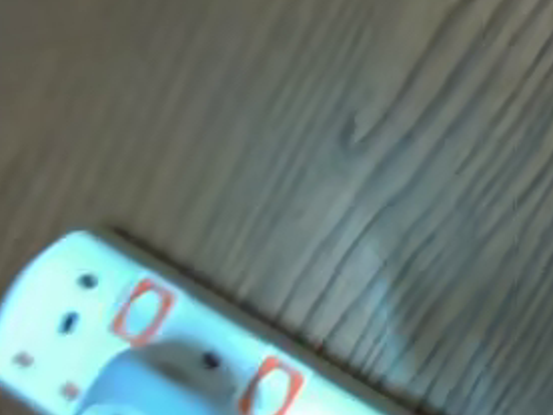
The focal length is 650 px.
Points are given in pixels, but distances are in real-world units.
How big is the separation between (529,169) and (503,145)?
12 millimetres

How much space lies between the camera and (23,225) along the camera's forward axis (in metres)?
0.287

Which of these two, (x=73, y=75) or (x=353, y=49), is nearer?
(x=353, y=49)

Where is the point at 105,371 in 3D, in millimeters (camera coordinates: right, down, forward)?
(-53, 52, 213)

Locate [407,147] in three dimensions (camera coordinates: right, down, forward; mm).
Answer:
(47, -21, 226)

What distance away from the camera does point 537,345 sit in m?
0.208

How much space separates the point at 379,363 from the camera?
0.229 metres

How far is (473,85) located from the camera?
21.8 centimetres

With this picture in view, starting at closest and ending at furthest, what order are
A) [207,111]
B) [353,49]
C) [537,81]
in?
[537,81] < [353,49] < [207,111]

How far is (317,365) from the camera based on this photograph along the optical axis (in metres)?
0.223

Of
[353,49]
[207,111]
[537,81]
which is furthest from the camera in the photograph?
[207,111]

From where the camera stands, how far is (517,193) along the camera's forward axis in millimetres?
212

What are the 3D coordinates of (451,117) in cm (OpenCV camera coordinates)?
(6.1, -3.1, 22.0)

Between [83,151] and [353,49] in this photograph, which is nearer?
[353,49]

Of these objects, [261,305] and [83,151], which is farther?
[83,151]

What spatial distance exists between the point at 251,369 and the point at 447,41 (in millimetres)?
131

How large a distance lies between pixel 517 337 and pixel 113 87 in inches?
7.13

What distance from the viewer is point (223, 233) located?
252 mm

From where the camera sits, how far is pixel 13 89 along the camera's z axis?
28.9 cm

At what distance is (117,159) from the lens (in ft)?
0.886

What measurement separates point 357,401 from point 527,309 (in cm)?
6.6

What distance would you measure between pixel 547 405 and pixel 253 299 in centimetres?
11.3

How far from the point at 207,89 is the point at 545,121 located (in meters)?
0.125
